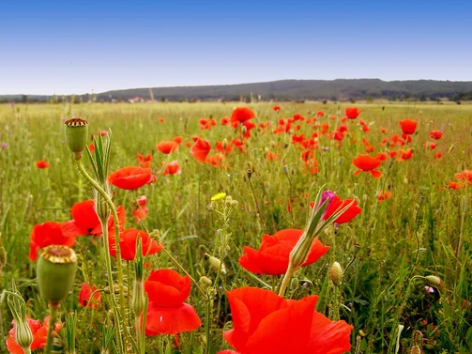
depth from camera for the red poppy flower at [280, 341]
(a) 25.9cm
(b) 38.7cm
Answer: (a) 25.9cm
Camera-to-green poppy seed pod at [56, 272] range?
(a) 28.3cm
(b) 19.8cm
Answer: (b) 19.8cm
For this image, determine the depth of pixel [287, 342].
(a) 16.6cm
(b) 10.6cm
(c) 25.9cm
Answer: (c) 25.9cm
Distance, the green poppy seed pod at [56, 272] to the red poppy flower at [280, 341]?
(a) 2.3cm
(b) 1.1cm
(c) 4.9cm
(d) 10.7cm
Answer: (d) 10.7cm
